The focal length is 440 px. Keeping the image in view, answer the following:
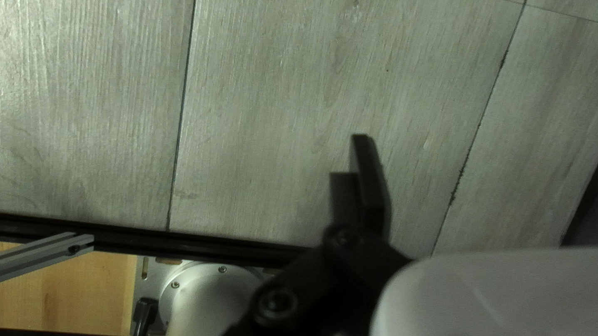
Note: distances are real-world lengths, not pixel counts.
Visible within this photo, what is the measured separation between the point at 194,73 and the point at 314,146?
0.140 metres

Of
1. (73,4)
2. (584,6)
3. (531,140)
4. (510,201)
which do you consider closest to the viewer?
(73,4)

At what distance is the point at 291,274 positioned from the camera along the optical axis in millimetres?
105

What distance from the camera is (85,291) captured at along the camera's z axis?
0.522 metres

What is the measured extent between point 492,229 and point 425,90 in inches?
8.01

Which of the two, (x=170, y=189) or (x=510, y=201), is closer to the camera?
(x=170, y=189)

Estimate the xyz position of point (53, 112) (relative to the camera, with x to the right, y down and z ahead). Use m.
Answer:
(-0.230, -0.053, 0.428)

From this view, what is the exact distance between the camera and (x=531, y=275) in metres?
0.077

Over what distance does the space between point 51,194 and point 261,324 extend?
44.1 cm

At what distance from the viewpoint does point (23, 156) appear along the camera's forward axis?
44.5 cm

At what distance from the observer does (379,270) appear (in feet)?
0.320

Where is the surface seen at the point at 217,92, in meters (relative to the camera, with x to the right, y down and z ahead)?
(-0.078, -0.073, 0.433)

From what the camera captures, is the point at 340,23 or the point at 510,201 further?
the point at 510,201

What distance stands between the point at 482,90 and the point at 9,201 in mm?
495

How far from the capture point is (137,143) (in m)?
0.449

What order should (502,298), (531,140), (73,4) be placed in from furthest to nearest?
(531,140) → (73,4) → (502,298)

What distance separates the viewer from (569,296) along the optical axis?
0.241ft

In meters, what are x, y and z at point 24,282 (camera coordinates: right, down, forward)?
(-0.300, 0.125, 0.510)

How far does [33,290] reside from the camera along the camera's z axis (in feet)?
1.692

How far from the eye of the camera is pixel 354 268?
9.9cm

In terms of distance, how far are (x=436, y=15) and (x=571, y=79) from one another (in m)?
0.169

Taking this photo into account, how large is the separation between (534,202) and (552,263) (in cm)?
50.0
